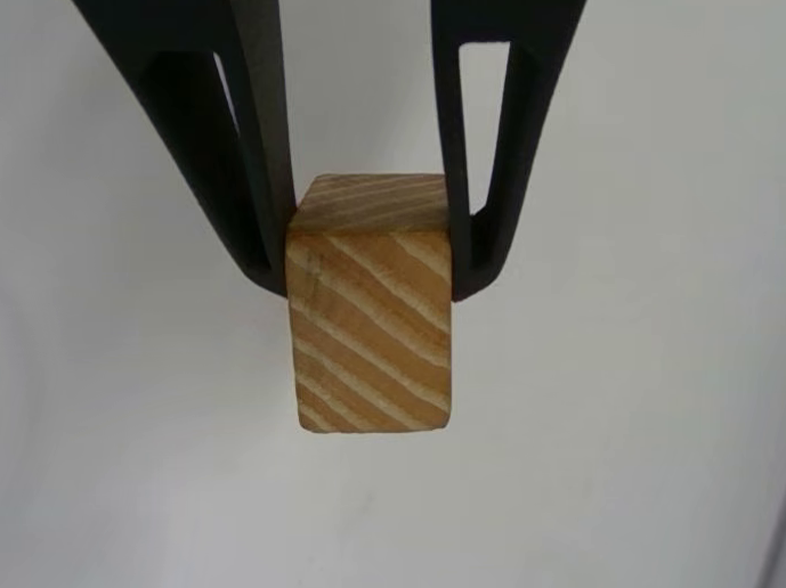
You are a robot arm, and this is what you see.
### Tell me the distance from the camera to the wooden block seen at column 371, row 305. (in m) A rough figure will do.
0.11 metres

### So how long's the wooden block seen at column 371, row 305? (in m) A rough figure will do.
0.05 metres

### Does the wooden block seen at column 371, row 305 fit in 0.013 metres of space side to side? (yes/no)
No

